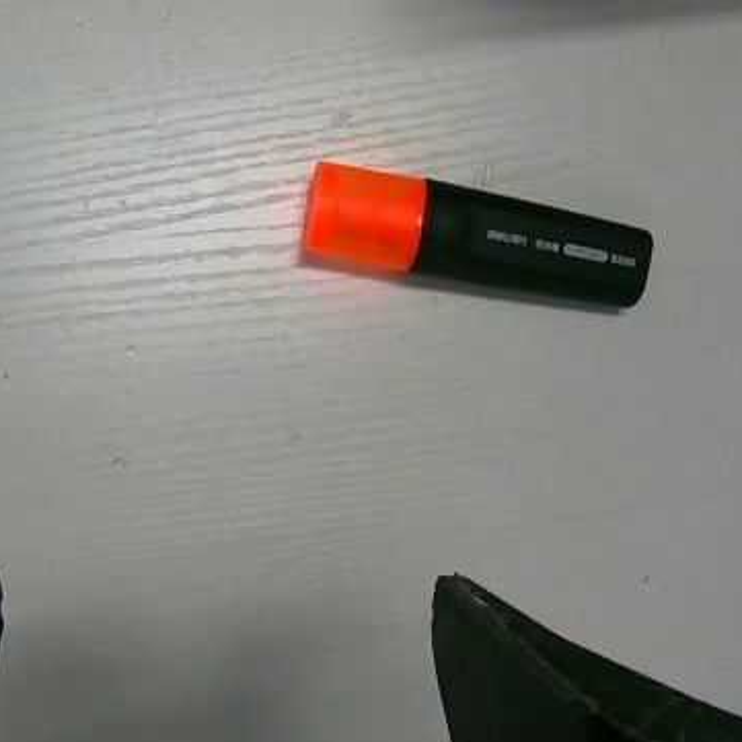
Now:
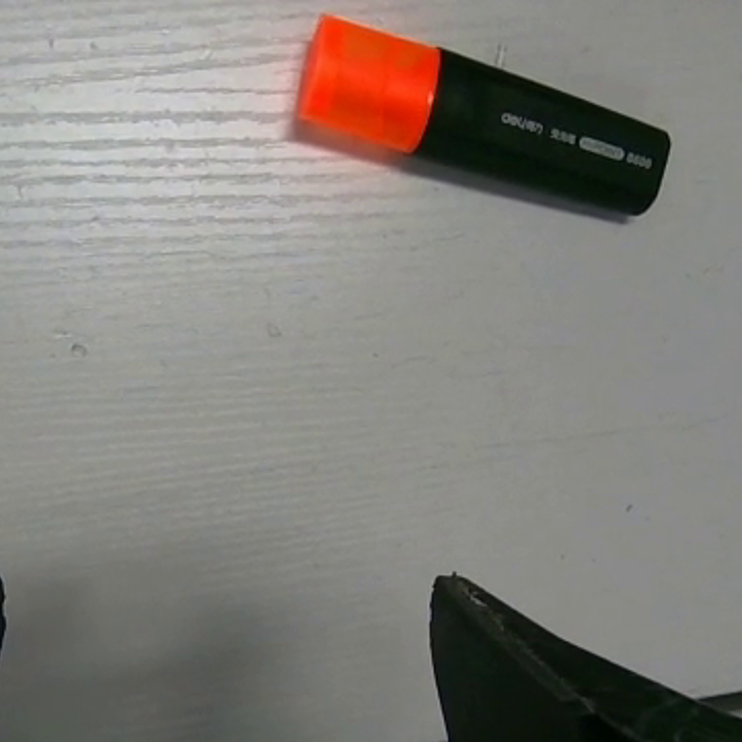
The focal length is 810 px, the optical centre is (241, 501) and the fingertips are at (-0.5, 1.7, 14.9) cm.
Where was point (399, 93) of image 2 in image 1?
[391, 221]
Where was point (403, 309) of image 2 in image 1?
[412, 407]
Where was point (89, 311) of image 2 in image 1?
[128, 427]
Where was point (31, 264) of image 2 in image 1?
[76, 390]
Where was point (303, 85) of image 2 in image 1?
[306, 219]
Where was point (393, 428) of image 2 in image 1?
[410, 516]
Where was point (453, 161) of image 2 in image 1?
[447, 274]
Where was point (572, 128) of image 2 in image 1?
[555, 237]
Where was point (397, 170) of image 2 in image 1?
[397, 285]
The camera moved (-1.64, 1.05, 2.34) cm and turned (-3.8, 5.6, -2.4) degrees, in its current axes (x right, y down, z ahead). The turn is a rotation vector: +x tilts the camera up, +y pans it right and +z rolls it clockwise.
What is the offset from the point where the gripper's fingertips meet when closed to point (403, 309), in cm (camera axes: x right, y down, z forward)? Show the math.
Match in image 1: (412, 407)
Lens distortion: small
Without the rotation = (412, 407) rotated by (3.8, -5.6, 2.4) degrees = (337, 360)
Shift in x = 337 - 403 = -66 px
Pixels from centre = 337 - 241 = 96 px
Depth = (focal length * move right - pixels from centre * move ahead) / shift = (810 * (-1.64) - 96 * 2.34) / (-66) = (-1328.4 - 224.64) / (-66) = -1553.04 / (-66) = 23.5 cm
Right of the camera = (x - centre x) * depth / focal length = (403 - 241) * 23.5 / 810 = 4.7 cm
Down from the camera = (y - centre y) * depth / focal length = (309 - 501) * 23.5 / 810 = -5.6 cm
From the fingertips = (right, down, depth) - fingertips = (4.7, -5.6, 23.5) - (-0.5, 1.7, 14.9) = (5.2, -7.3, 8.6) cm
If I closed now, would that point be between the fingertips? no
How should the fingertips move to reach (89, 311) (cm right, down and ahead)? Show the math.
Match in image 1: (128, 427)
Lens distortion: small
Without the rotation = (128, 427) rotated by (3.8, -5.6, 2.4) degrees = (49, 364)
Shift in y = 364 - 311 = 53 px
Pixels from centre = 364 - 501 = -137 px
Depth = (focal length * move down - pixels from centre * move ahead) / shift = (810 * 1.05 - (-137) * 2.34) / 53 = (850.5 - (-320.58)) / 53 = 1171.08 / 53 = 22.1 cm
Right of the camera = (x - centre x) * depth / focal length = (89 - 241) * 22.1 / 810 = -4.1 cm
Down from the camera = (y - centre y) * depth / focal length = (311 - 501) * 22.1 / 810 = -5.2 cm
From the fingertips = (right, down, depth) - fingertips = (-4.1, -5.2, 22.1) - (-0.5, 1.7, 14.9) = (-3.6, -6.9, 7.2) cm
If I closed now, would that point be between the fingertips? no
